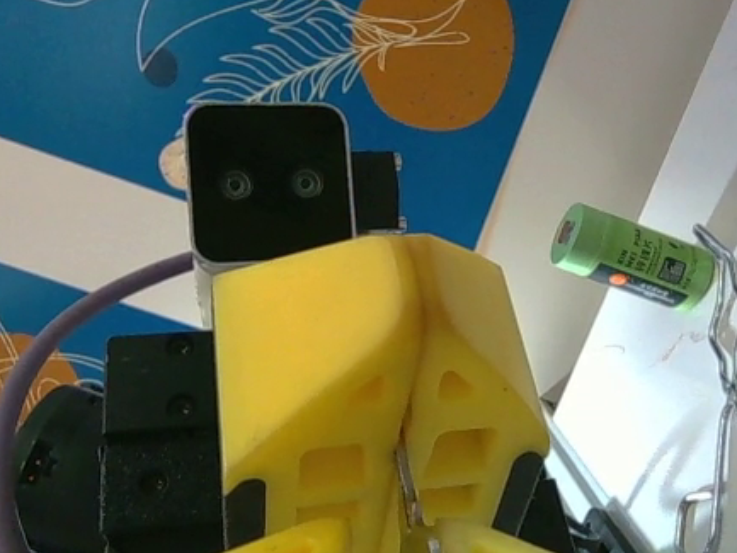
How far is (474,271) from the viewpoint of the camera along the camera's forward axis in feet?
0.32

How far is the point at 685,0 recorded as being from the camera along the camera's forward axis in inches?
25.82

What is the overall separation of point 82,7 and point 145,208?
0.20 m

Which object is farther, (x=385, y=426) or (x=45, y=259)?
(x=45, y=259)

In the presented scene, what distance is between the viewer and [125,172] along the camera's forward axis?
680 millimetres

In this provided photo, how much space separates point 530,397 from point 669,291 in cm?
43.6

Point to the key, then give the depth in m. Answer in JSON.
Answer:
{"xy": [404, 506], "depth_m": 0.101}

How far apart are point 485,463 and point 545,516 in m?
0.06

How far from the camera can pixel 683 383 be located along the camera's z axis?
468 millimetres

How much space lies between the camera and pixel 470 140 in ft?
2.21

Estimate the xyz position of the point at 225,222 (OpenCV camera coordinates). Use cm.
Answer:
(-3.6, -1.4, 17.1)

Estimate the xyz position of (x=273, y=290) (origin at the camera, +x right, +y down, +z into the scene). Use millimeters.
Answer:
(-14, 2, 97)

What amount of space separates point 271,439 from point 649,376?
0.49 meters

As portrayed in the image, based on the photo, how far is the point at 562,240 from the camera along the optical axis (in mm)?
499

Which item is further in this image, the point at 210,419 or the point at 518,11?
the point at 518,11

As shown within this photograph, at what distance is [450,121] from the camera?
0.67 meters

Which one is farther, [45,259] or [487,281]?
[45,259]

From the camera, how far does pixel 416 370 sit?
0.09m
